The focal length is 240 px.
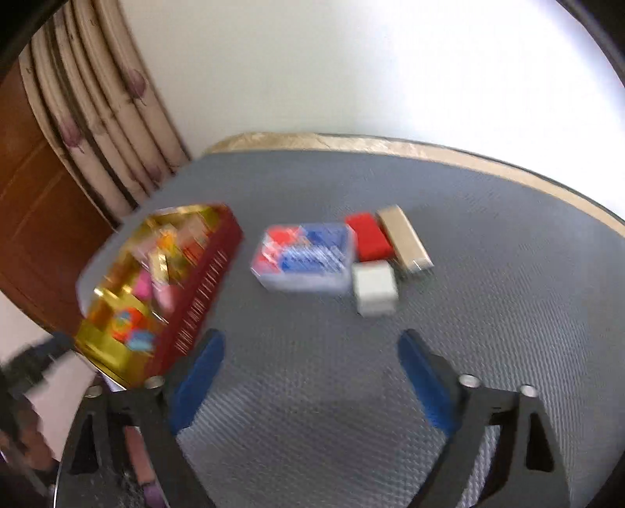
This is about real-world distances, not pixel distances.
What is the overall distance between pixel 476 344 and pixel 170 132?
1.07 m

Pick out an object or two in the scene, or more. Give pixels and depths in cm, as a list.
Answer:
- card box [305,258]: 22.2 cm

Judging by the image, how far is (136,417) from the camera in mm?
48

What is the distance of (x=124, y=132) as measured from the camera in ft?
1.95

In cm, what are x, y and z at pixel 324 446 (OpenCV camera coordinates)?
(1.1, 13.7, 14.4)

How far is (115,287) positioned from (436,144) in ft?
2.01

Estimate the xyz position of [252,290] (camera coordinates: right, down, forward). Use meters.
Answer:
(-0.062, 0.027, 0.253)

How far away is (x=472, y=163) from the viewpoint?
1.012ft

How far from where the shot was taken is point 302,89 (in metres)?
0.43

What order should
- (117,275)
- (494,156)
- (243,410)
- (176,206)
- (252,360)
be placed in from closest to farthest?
(243,410), (252,360), (117,275), (494,156), (176,206)

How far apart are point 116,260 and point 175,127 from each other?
744 millimetres

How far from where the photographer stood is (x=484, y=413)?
0.05 m

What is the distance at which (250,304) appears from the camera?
24.3 cm

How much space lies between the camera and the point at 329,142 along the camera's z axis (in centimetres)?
44.4

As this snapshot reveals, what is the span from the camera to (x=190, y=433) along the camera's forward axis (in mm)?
165

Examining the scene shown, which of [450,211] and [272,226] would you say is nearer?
[450,211]

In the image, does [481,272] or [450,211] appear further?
[450,211]

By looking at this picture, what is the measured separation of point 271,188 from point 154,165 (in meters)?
0.71
